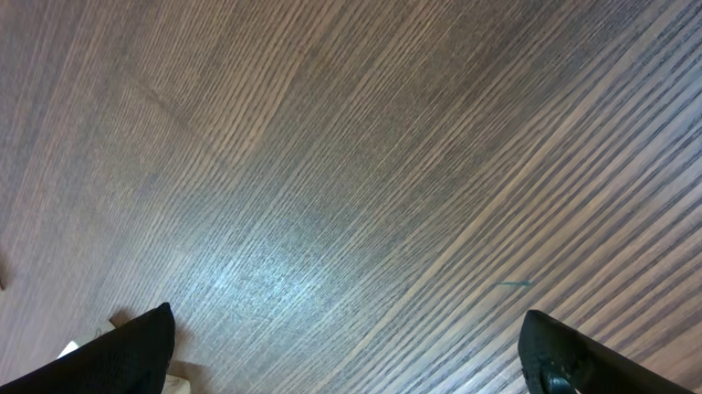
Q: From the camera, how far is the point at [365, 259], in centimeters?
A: It's about 20.4 cm away.
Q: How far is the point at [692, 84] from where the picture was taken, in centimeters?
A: Estimated at 14.8 cm.
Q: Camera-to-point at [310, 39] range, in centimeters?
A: Depth: 18.6 cm.
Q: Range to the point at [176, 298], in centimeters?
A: 25.1 cm or so.
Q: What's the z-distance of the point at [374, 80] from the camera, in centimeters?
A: The depth is 18.2 cm.
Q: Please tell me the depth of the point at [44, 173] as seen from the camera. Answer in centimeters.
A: Roughly 26.1 cm from the viewpoint.
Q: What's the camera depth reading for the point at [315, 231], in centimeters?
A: Its depth is about 20.9 cm.
